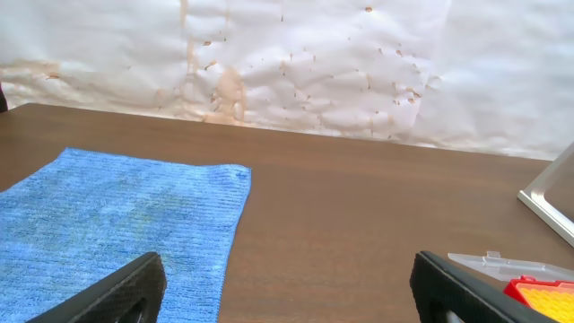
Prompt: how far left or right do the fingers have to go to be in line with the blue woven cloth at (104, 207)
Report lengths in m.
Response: 0.229 m to the left

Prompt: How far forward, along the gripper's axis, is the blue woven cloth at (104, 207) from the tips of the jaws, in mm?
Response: 205 mm

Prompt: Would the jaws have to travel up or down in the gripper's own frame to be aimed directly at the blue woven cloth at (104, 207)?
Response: down

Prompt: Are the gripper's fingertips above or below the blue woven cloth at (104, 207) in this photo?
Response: below

